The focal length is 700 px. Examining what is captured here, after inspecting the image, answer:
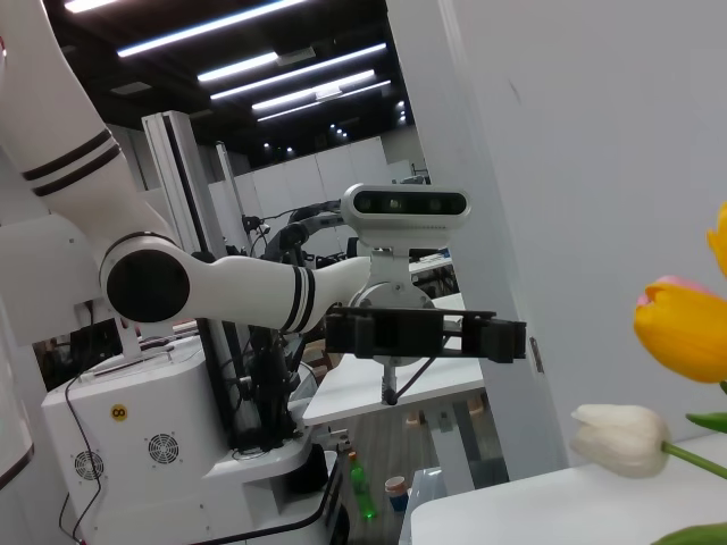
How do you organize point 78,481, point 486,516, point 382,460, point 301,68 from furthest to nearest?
1. point 301,68
2. point 382,460
3. point 78,481
4. point 486,516

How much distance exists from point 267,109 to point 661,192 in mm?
5514

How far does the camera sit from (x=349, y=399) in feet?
5.350

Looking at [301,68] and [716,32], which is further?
[301,68]

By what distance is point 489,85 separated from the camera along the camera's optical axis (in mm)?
776

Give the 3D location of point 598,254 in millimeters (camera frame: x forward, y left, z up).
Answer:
(795, -283, 12)

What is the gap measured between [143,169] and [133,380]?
14.503ft

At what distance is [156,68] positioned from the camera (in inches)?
203.78

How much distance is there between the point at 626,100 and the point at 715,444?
377 mm

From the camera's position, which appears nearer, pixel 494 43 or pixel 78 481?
pixel 494 43

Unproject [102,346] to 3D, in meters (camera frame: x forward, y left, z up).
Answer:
(1.910, 0.653, -0.219)

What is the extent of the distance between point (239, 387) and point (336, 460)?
1.254ft

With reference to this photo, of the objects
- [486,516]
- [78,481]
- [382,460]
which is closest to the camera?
[486,516]

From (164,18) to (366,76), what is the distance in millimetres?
1949

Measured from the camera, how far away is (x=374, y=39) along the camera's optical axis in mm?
5917

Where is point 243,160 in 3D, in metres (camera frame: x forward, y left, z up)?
(6.143, 0.885, 0.916)

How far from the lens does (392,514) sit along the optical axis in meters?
2.189

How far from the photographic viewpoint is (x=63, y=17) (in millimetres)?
4012

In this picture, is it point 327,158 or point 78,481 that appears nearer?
point 78,481

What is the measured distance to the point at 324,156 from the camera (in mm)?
6048

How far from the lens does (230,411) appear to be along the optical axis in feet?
5.306

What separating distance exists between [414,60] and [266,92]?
4.913 meters

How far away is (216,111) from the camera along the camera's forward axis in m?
6.077
